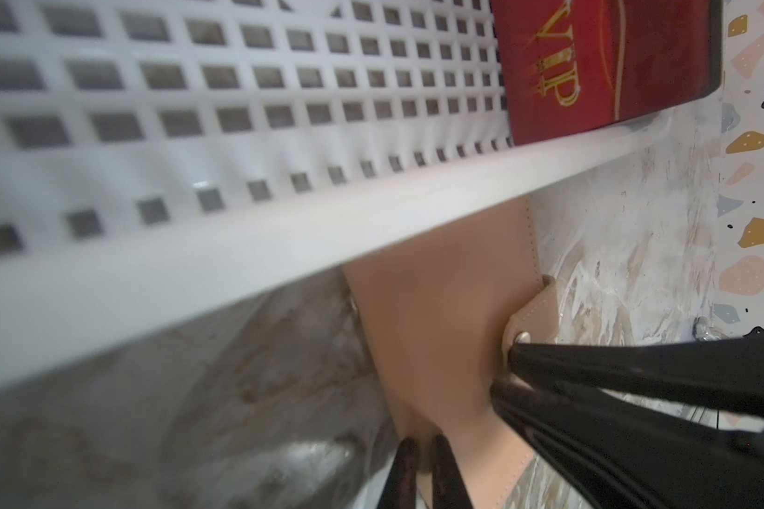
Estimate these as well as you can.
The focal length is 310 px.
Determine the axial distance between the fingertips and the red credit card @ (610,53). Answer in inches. 2 in
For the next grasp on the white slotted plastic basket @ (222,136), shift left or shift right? left
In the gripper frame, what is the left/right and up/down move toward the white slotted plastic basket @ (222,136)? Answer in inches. left by 2 in; up by 3 in
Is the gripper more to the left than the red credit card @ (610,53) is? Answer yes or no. yes
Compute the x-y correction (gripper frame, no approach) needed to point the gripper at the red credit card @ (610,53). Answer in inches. right by 2 in; up by 4 in
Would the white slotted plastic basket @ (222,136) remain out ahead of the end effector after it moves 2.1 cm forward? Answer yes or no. no
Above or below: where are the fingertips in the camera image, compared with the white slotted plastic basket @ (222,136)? below
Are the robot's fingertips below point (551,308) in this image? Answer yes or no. yes
